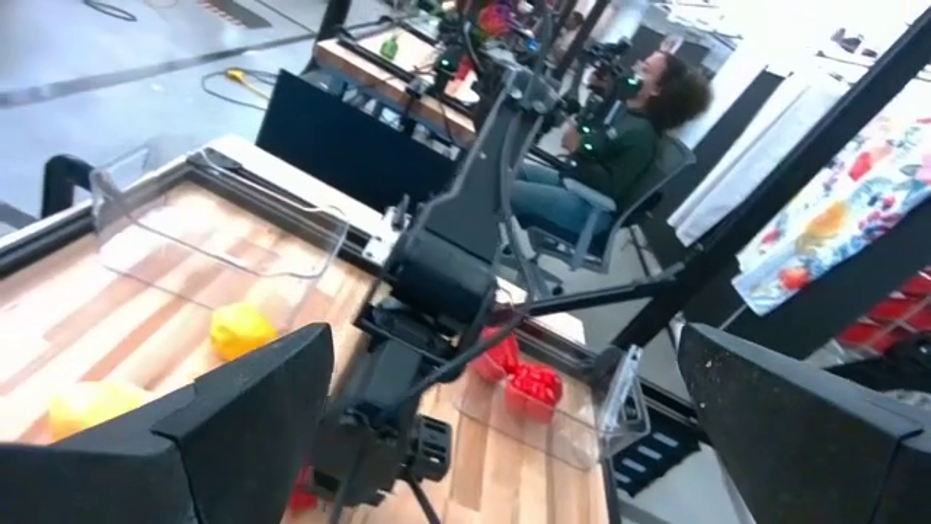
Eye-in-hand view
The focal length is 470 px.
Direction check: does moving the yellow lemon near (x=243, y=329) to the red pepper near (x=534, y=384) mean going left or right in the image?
Right
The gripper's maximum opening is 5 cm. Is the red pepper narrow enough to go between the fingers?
No
